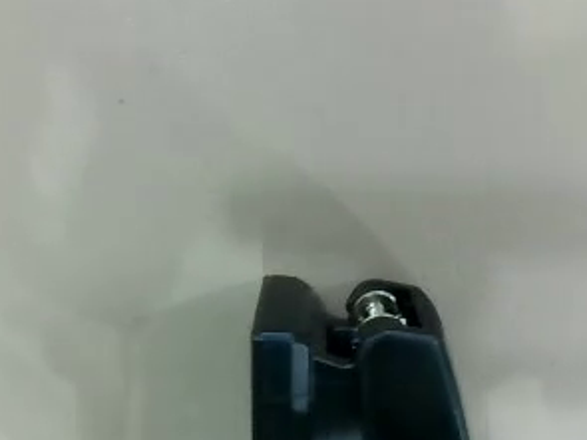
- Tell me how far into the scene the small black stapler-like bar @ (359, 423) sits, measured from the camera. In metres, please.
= 0.116
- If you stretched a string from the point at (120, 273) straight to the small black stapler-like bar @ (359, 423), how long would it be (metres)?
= 0.058
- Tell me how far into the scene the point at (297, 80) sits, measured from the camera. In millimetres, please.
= 134
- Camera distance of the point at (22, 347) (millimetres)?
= 147
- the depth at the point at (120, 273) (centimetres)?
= 14.3
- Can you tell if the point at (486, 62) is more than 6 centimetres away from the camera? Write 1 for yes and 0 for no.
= 1
